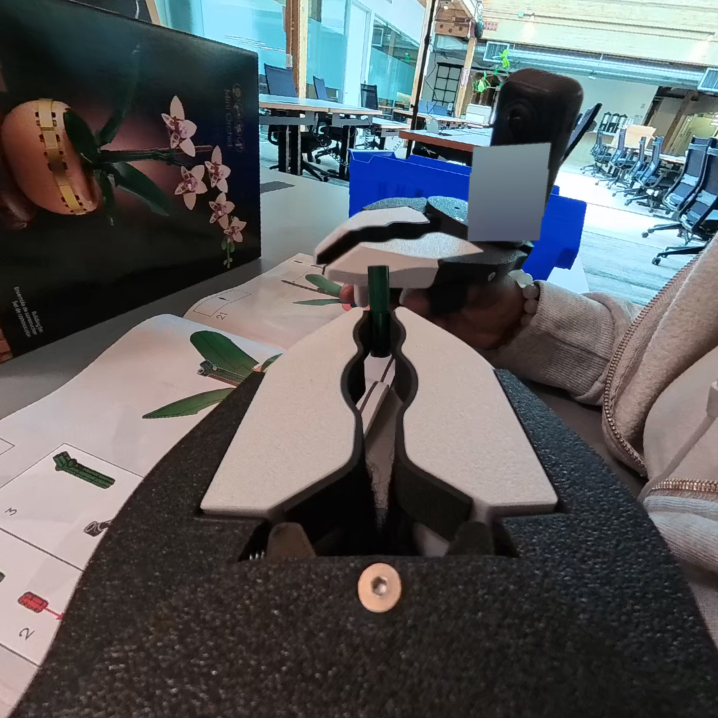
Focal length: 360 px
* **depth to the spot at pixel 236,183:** 34.1 cm
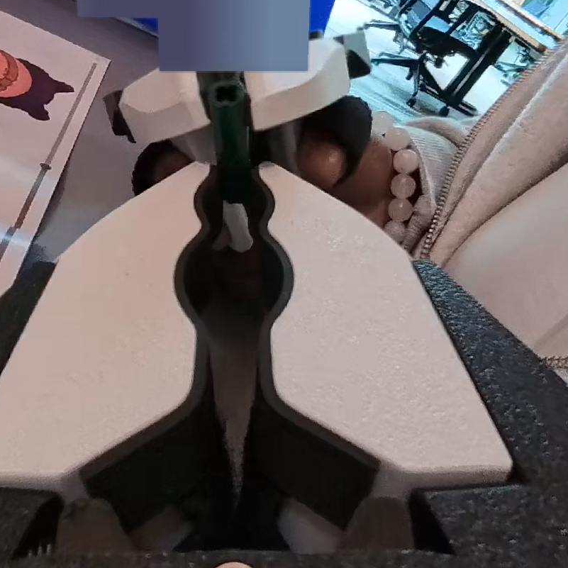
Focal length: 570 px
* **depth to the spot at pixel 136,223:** 10.1 cm
